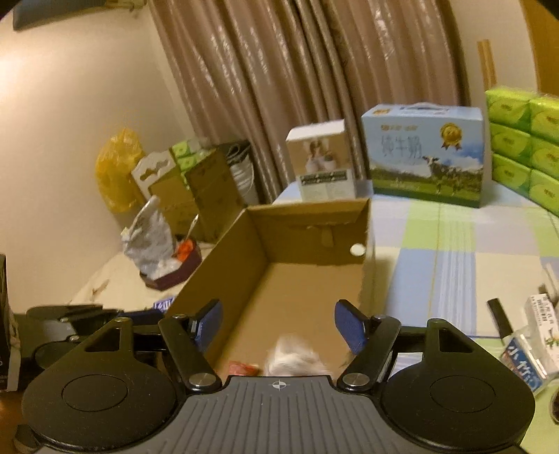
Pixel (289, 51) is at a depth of 1.191 metres.
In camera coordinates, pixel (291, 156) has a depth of 0.581 metres.
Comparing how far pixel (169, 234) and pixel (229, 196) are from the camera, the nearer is pixel (169, 234).
